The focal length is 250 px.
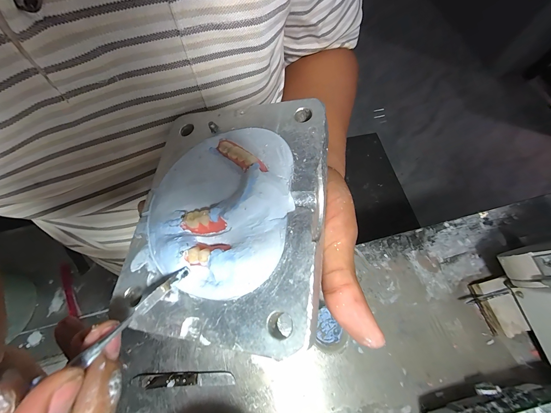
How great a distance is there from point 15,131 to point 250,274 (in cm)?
17.0

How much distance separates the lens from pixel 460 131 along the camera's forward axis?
163.2 cm

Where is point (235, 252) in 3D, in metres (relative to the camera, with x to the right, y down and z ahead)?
(-0.020, 0.023, 0.122)

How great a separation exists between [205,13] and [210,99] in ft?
0.177

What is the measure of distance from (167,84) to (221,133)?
56 millimetres

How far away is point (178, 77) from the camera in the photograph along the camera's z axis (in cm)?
17.1

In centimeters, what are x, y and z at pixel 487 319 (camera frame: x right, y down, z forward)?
(36.5, 19.4, 42.2)

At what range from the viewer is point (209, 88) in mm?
184

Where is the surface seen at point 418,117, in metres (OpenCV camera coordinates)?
(1.074, -0.670, 1.847)

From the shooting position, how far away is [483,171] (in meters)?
1.530

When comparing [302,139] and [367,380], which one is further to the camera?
[367,380]

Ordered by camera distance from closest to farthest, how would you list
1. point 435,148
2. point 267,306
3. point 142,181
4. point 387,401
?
1. point 267,306
2. point 142,181
3. point 387,401
4. point 435,148

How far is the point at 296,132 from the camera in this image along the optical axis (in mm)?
144

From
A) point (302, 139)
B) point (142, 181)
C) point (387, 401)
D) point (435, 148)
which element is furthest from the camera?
point (435, 148)

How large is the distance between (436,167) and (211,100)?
1.970 meters

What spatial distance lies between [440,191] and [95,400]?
205.9 centimetres

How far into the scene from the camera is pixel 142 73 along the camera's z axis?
0.535 ft

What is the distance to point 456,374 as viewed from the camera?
39.8cm

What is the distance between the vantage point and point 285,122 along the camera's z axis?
150 mm

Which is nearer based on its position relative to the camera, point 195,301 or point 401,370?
point 195,301

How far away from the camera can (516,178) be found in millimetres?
1399

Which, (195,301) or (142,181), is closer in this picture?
(195,301)

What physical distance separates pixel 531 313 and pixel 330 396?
1.139 ft
